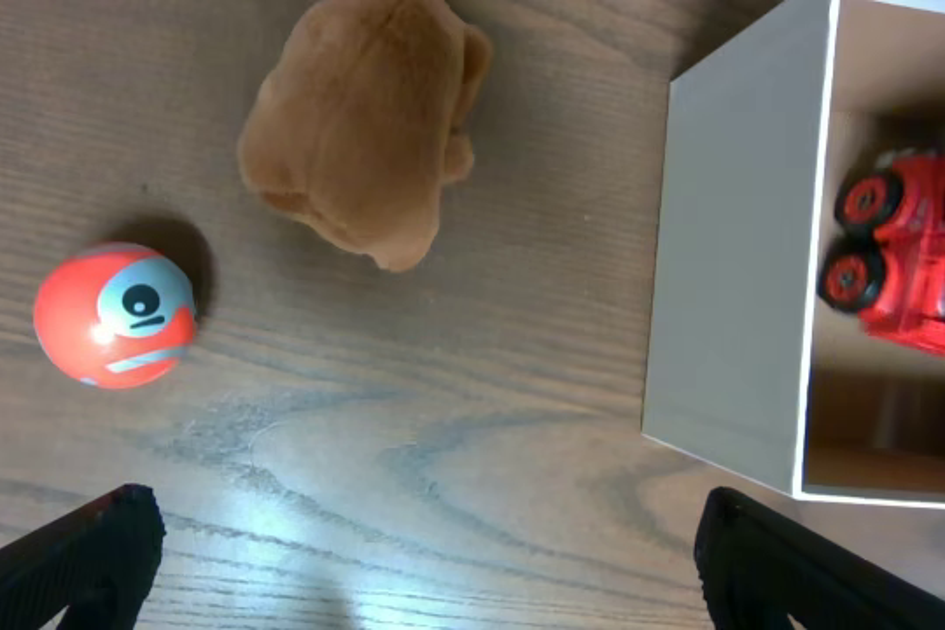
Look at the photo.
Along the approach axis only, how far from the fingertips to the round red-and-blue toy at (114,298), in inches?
4.7

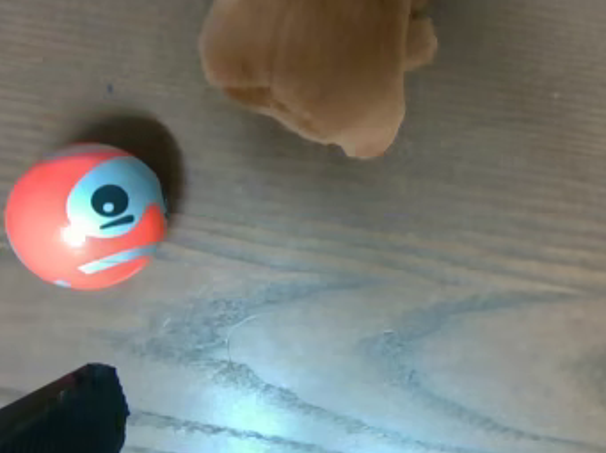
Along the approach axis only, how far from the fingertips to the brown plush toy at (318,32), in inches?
5.4

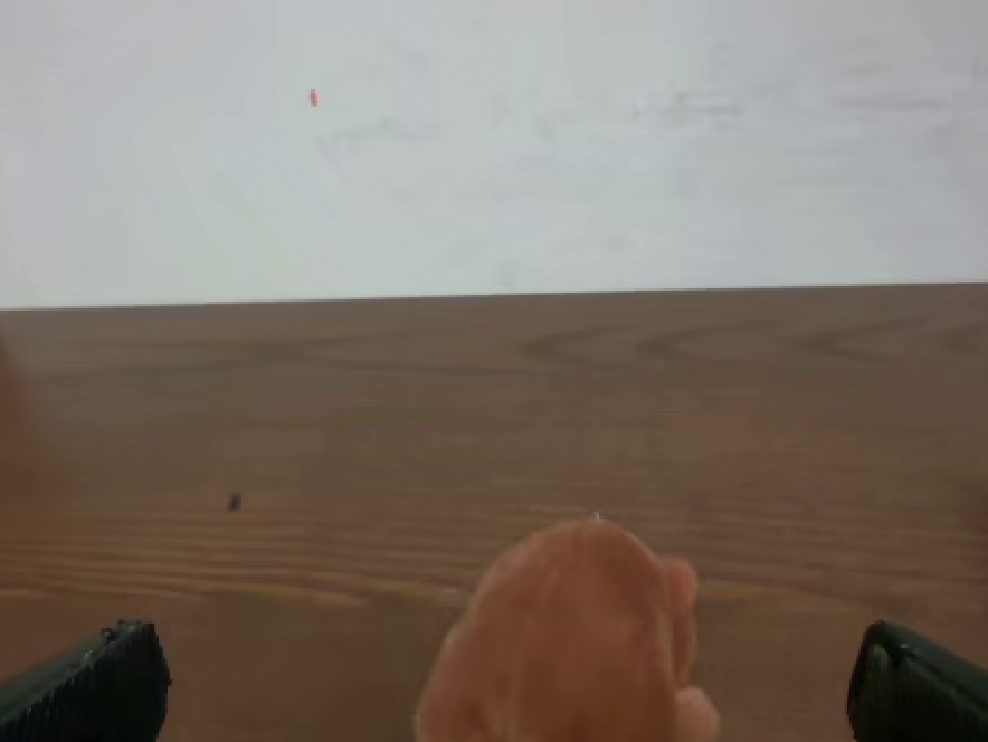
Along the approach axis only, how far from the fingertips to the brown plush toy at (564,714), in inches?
2.8

